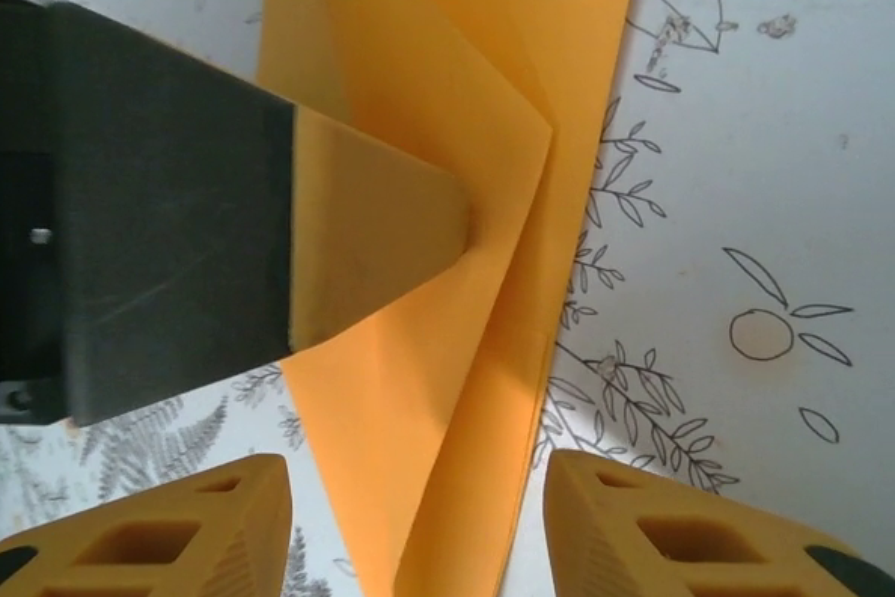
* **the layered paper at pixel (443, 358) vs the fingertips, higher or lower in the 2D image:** higher
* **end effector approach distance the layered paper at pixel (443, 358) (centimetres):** 3.4
